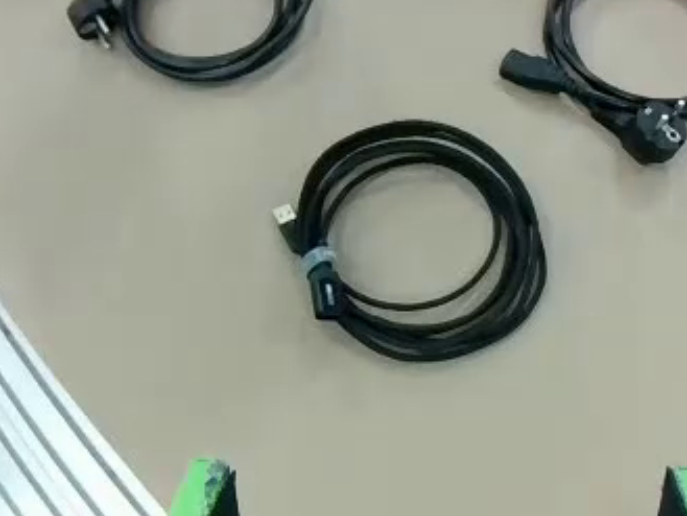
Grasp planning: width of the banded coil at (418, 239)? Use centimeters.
Somewhere near 14.9 cm.
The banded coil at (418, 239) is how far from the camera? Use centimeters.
Depth: 47.9 cm.
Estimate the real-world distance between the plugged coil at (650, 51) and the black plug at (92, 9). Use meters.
Looks like 0.425 m.
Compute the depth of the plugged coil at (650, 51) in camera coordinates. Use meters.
It's 0.535 m away.
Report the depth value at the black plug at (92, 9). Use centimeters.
Close to 51.4 cm.
